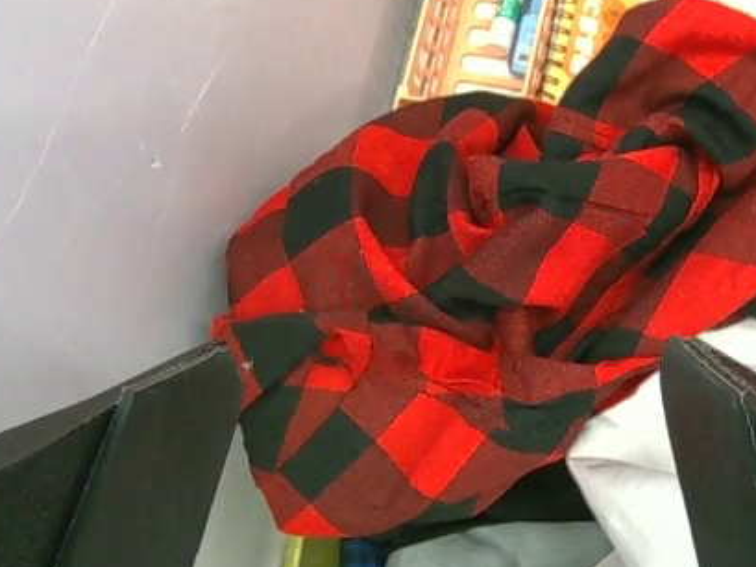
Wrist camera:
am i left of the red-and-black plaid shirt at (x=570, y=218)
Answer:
yes
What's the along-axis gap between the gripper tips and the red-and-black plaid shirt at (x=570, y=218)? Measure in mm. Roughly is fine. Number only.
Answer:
111
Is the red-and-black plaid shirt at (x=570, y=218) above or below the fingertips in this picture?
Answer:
above
